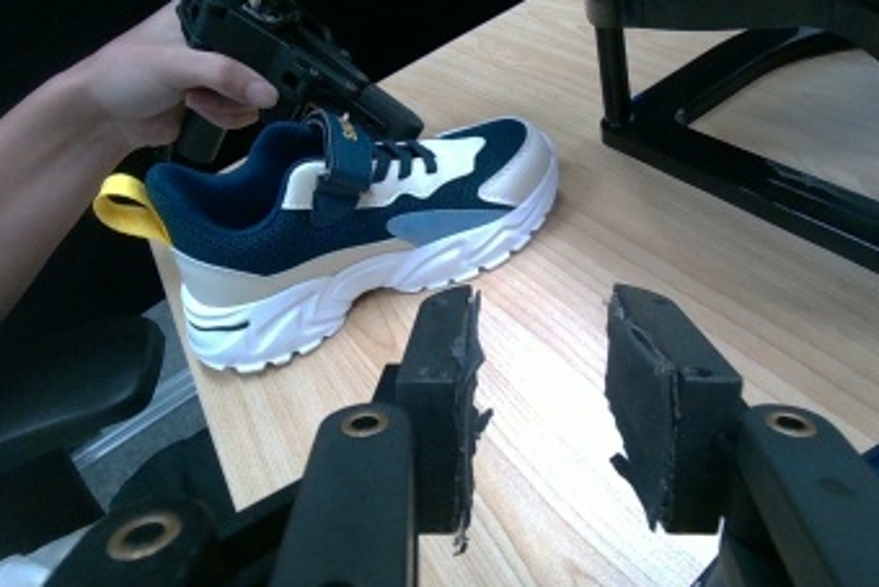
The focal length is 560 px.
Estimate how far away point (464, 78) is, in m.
0.48
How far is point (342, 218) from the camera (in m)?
0.28
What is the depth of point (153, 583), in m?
0.05
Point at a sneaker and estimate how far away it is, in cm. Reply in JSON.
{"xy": [342, 215], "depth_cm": 27.9}
